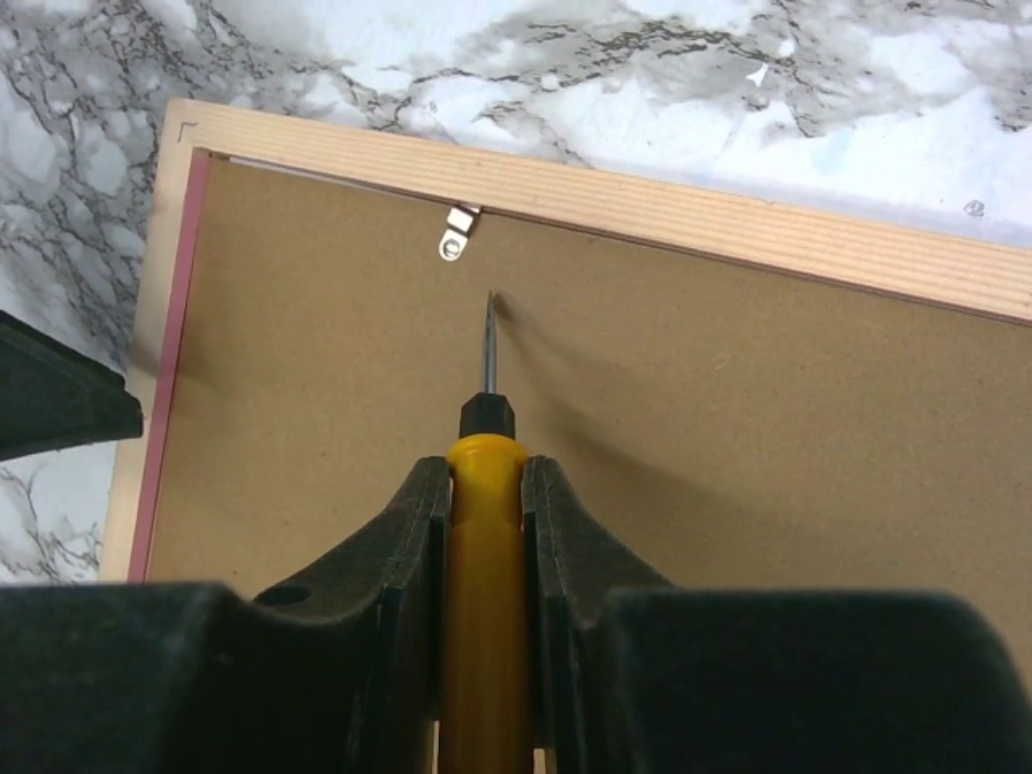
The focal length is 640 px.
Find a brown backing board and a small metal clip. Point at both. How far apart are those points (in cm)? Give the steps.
Brown backing board: pixel (768, 431), depth ≈ 16.9 cm
Small metal clip: pixel (463, 213), depth ≈ 19.2 cm
Offset across the image ≈ 10.6 cm
Depth offset = 19.2 - 16.9 = 2.3 cm
Total distance = √(offset across the image² + depth offset²) = √(10.6² + 2.3²) = 10.8 cm
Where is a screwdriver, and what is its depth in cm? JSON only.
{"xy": [486, 686], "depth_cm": 9.4}
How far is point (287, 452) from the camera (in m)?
0.219
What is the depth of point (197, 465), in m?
0.233
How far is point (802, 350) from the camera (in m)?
0.165
